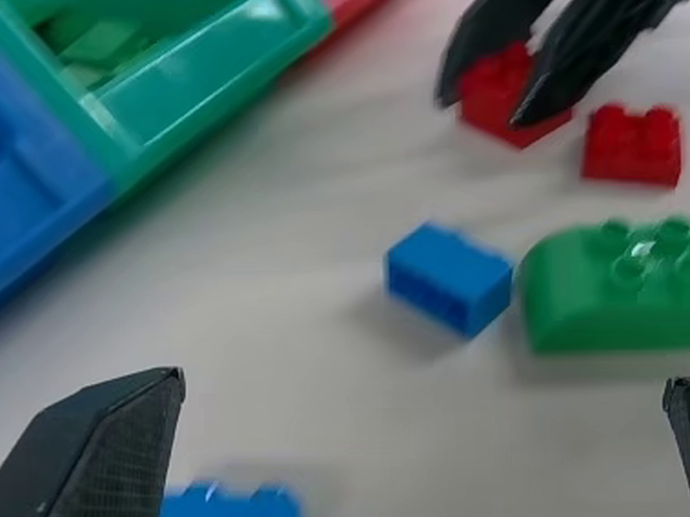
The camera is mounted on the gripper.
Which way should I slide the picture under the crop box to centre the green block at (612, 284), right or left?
left

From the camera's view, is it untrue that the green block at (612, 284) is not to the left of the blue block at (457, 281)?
no

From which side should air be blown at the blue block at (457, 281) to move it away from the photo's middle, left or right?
left

